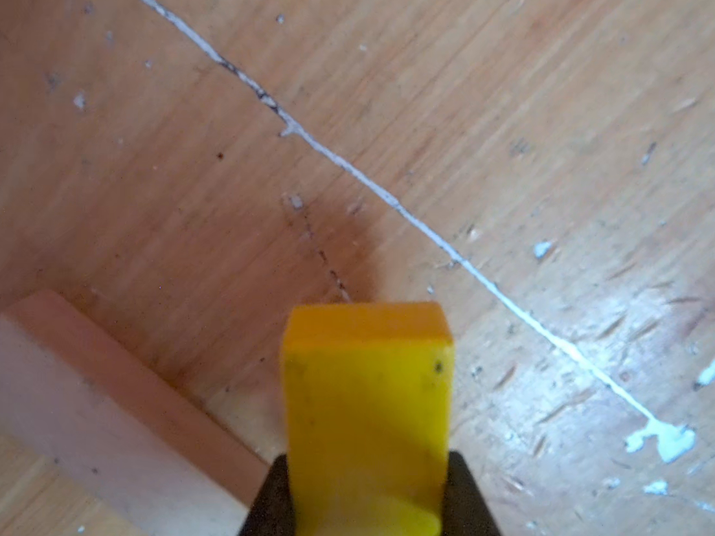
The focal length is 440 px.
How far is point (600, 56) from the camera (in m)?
0.092
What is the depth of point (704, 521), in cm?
11.6
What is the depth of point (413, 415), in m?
0.075
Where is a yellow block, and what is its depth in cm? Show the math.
Pixel: (368, 357)
Edges: (288, 456), (447, 452)
Size in the image = sqrt((447 - 288)^2 + (456 - 452)^2) = 159 px
Physical size ≈ 2.8 cm
Depth = focal length * physical size / size in the image = 440 * 2.8 / 159 = 7.7 cm
